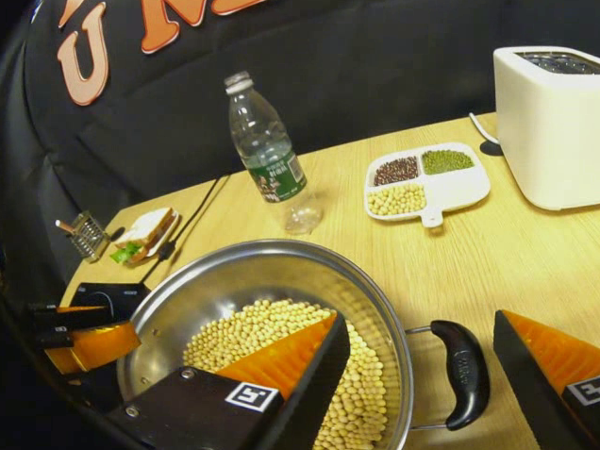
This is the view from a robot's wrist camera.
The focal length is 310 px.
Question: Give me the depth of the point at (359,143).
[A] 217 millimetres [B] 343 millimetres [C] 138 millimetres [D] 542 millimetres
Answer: D

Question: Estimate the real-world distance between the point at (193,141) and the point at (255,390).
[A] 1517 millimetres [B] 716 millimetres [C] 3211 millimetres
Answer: B

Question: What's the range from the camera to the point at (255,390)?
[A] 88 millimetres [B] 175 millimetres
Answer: A

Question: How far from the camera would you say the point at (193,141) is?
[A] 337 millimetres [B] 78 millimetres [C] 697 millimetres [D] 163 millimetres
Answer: C

